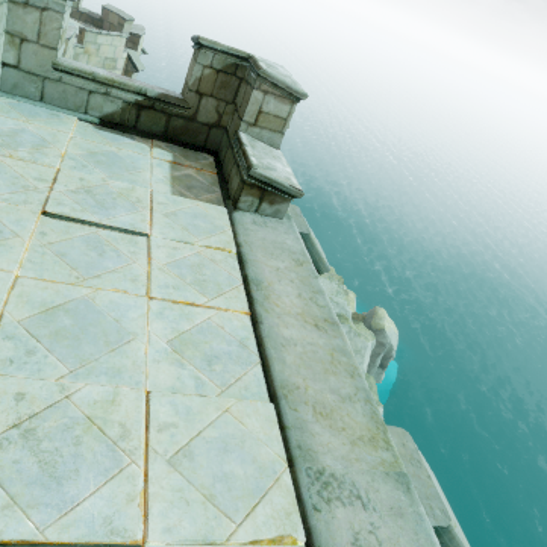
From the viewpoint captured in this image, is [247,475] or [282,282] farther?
[282,282]

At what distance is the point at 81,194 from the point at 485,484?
155 ft

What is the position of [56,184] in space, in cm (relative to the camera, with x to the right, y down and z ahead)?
(-202, -84, 439)

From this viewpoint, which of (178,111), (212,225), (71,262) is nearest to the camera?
(71,262)

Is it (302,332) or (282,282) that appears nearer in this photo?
(302,332)

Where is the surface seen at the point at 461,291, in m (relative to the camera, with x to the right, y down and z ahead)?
(28.32, 2.39, 74.93)

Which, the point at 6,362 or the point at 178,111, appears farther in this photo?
the point at 178,111

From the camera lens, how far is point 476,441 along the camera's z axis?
46.2 meters

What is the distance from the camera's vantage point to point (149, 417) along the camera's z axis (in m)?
2.84

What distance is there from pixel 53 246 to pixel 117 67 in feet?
77.5

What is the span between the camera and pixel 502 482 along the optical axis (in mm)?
43853

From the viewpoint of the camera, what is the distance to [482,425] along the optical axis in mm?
47621

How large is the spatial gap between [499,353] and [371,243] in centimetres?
2276

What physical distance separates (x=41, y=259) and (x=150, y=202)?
1463 millimetres

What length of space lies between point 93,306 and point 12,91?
3.66m

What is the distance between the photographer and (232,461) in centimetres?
283

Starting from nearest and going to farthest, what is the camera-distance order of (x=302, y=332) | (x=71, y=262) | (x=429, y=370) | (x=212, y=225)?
(x=71, y=262), (x=302, y=332), (x=212, y=225), (x=429, y=370)

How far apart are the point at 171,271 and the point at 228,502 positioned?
6.37ft

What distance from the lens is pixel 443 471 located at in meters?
43.3

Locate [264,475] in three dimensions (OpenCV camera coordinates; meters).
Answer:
(-0.06, 1.12, 2.84)

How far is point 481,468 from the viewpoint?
44.2 m

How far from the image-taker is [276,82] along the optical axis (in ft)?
17.9

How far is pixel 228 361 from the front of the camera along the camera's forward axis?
11.4ft
